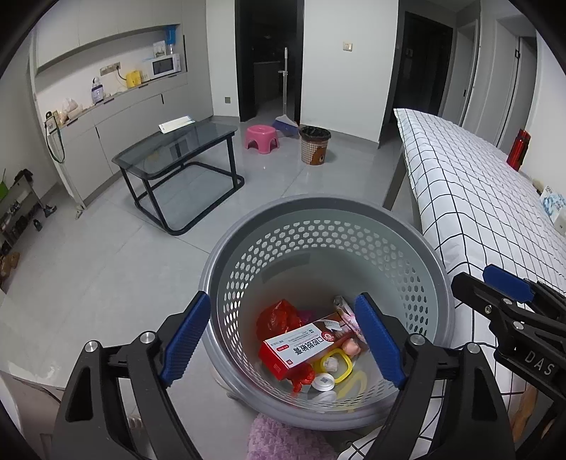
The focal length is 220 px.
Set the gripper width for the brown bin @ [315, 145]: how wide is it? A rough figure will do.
approximately 216 mm

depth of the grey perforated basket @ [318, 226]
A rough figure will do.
approximately 306 mm

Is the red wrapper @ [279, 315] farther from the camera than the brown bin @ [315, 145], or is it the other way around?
the brown bin

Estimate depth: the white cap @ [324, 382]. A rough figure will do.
approximately 305 mm

